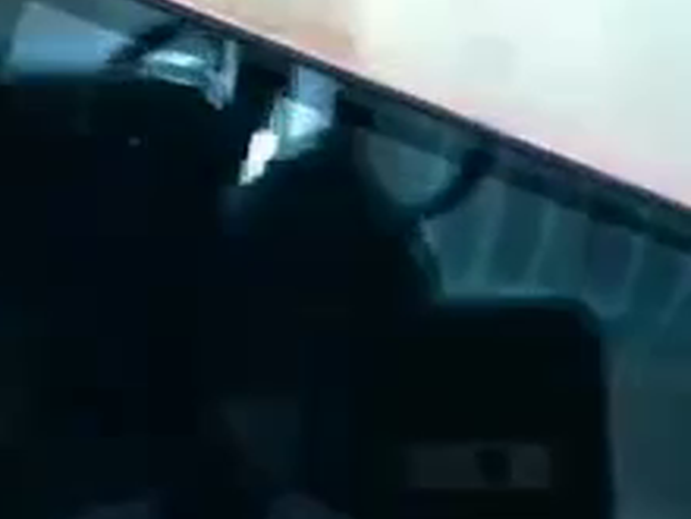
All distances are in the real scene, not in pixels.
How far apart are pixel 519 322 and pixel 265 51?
4.1cm

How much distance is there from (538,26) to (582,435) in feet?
0.15

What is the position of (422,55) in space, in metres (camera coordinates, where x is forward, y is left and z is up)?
(0.118, -0.007, 0.022)

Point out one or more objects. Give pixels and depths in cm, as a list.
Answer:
- black phone [353,322]: 11.5 cm

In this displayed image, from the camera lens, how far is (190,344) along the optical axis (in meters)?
0.11

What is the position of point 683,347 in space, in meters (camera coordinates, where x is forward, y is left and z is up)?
(0.125, -0.037, -0.010)

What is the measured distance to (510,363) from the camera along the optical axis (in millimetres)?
119

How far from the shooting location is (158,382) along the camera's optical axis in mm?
110

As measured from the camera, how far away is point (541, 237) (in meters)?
0.12

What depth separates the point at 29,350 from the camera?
10.6cm

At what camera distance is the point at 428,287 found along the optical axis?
117 millimetres

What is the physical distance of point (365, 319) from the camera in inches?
4.53

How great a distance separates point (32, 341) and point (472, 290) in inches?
1.91

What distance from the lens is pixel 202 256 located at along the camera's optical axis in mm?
110

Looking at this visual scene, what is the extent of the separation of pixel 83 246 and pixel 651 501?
7.1cm
